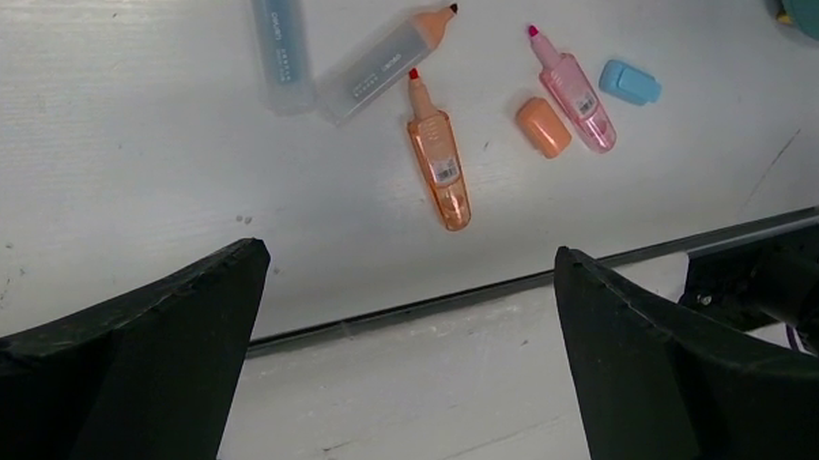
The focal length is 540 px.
Is my end effector aligned on the light blue tube at column 275, row 3 inside 4.7 cm? Write 1 for yes and 0 for no.
0
Approach-axis distance from fingertips to the light blue tube at column 275, row 3, please.
~17.4 cm
